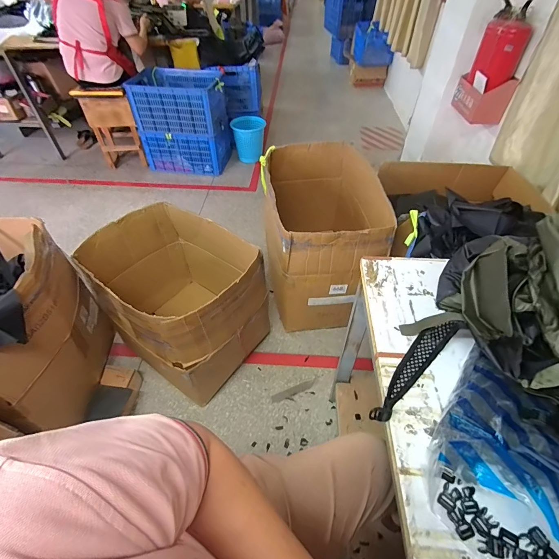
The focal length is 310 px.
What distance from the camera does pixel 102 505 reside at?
170 millimetres

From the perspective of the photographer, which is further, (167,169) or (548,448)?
(167,169)

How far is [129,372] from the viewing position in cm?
121.7

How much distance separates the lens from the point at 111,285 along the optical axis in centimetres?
130.0

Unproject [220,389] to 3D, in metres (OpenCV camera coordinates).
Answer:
(-0.240, 0.451, 1.285)

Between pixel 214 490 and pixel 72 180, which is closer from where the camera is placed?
pixel 214 490

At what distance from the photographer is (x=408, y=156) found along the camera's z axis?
213.0 centimetres

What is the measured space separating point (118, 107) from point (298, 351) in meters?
2.017

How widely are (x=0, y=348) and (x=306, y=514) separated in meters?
0.744

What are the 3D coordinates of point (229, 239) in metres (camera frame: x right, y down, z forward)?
(-0.191, -0.151, 1.190)

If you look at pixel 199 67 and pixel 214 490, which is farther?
pixel 199 67

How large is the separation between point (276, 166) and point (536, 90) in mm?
1107

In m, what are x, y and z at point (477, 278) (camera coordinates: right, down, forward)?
(0.349, -0.002, 0.554)

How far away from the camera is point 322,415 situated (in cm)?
122.0

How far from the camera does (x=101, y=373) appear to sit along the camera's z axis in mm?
1189

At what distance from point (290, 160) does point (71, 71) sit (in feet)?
4.753

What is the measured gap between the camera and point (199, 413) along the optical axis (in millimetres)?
1220

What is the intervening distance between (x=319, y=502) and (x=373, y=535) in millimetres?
520

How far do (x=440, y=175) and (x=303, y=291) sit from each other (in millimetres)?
803

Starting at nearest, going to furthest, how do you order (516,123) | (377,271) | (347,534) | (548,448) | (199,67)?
(548,448)
(347,534)
(377,271)
(516,123)
(199,67)

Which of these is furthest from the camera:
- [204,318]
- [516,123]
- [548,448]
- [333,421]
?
[516,123]

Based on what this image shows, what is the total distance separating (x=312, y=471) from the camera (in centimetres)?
53.1

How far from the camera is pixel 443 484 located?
17.32 inches
